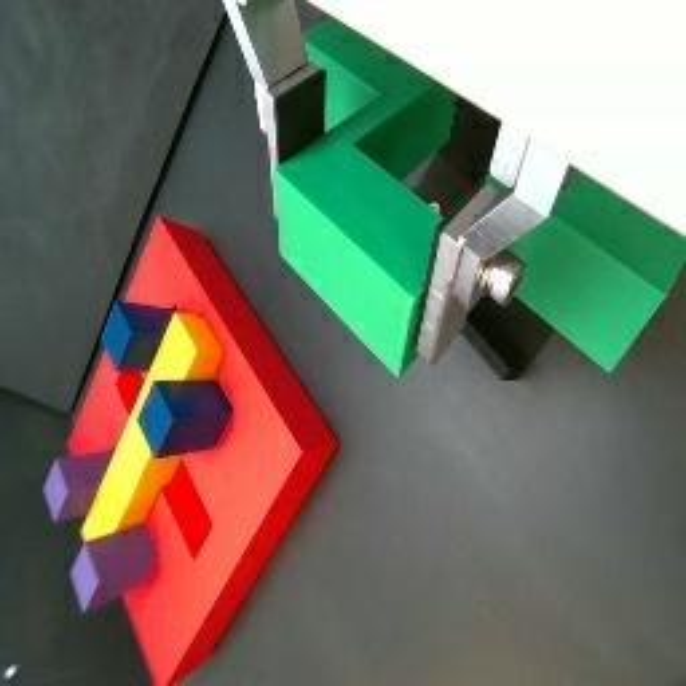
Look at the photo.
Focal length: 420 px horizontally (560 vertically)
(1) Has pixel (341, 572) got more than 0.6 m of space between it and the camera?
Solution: No
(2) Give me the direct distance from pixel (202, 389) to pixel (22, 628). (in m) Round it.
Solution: 0.29 m
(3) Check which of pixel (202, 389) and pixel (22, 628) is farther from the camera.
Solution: Pixel (22, 628)
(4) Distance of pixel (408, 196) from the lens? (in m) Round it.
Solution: 0.15 m
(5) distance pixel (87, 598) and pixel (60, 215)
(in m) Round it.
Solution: 0.32 m
